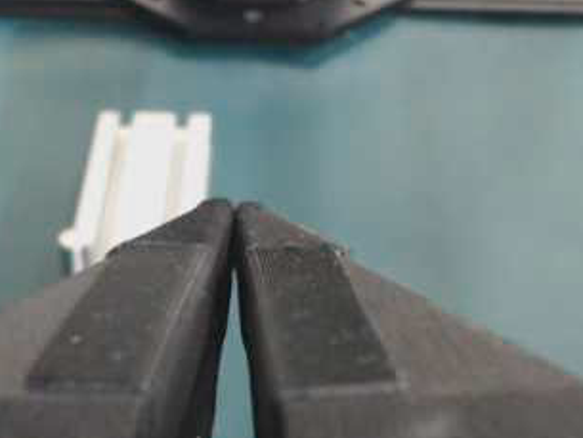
Could you figure out which of the surface at 580,98 and the surface at 146,375 is farther away? Return JSON.
Answer:
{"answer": "surface at 580,98"}
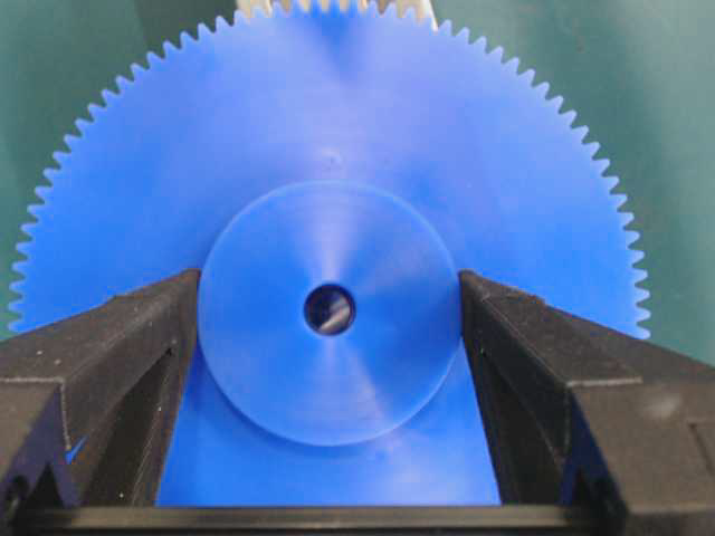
Could you figure out which of the surface at 101,436 and the surface at 115,72 is farther away? Return JSON.
Answer:
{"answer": "surface at 115,72"}
